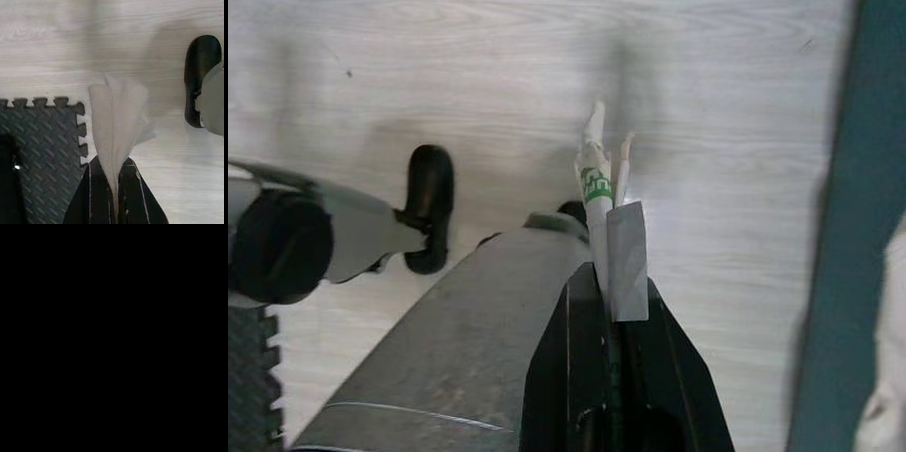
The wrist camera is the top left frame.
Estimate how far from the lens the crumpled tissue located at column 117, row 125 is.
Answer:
About 10.0 cm.
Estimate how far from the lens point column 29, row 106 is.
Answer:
About 62.7 cm.
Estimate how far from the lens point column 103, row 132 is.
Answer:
About 9.7 cm.
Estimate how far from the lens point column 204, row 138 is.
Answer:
About 59.1 cm.
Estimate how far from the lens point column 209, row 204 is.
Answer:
About 61.7 cm.
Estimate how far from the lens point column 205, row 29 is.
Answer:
About 55.0 cm.
